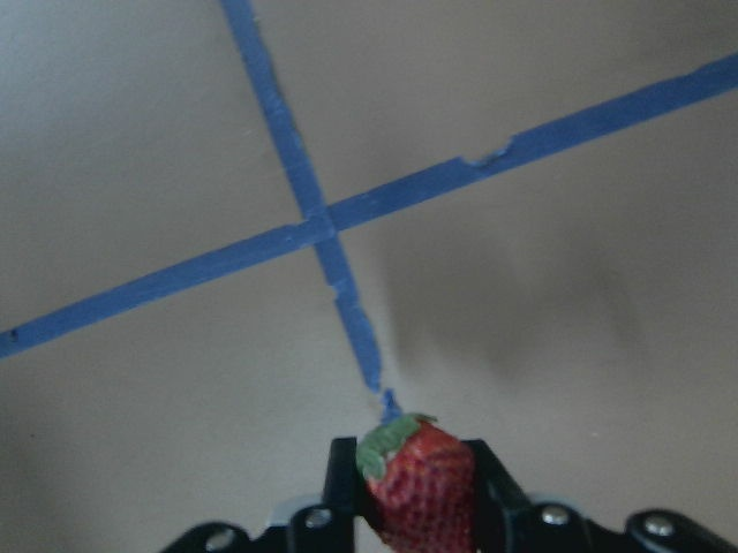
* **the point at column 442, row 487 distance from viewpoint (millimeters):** 128
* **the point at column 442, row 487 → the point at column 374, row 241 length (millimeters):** 86
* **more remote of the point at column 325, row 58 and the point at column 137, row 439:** point at column 137, row 439
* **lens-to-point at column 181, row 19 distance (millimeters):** 186
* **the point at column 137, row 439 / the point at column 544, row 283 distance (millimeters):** 166
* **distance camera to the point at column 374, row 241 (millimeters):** 185
